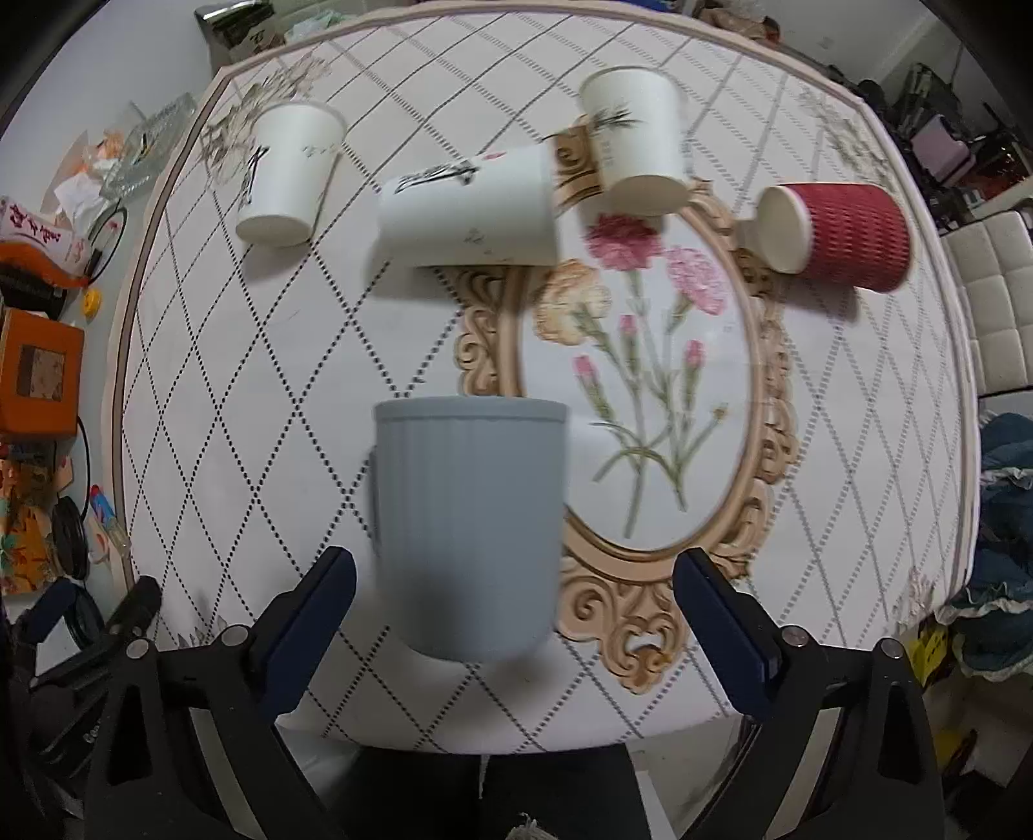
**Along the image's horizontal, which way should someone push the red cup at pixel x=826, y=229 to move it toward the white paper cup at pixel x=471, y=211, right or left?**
Left.

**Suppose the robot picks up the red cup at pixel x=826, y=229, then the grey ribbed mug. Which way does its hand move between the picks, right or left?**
Left.

